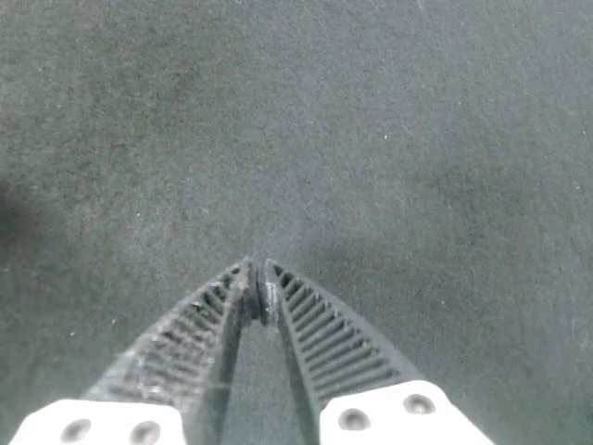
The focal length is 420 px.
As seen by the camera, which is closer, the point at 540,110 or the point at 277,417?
the point at 277,417

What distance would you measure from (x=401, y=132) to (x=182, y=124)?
4.05 inches

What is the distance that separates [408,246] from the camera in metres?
0.187

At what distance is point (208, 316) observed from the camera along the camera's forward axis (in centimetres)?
10.3

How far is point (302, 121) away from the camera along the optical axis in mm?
198

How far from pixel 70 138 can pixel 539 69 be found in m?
0.237

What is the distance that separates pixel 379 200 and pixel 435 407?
0.122m

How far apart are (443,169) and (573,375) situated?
104 mm

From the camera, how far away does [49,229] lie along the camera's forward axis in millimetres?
169

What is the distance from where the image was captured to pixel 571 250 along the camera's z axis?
0.197 meters

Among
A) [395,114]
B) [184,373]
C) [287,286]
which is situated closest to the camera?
[184,373]

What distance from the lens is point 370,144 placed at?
0.653ft

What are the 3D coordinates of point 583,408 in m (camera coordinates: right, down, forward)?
(0.123, 0.081, 0.176)

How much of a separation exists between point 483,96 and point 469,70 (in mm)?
16

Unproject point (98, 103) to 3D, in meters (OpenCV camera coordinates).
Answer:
(-0.085, -0.050, 0.187)

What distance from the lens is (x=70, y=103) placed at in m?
0.186

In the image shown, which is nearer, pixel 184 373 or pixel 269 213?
pixel 184 373

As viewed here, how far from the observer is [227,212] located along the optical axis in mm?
180

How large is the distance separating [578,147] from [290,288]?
186 millimetres

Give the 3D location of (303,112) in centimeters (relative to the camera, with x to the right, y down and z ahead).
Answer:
(0.6, -4.9, 19.9)

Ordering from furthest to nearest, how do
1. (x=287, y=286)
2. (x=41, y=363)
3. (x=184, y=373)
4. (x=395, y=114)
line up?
(x=395, y=114)
(x=41, y=363)
(x=287, y=286)
(x=184, y=373)

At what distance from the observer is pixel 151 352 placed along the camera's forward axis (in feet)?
0.290

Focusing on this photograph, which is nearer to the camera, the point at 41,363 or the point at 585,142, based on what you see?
the point at 41,363
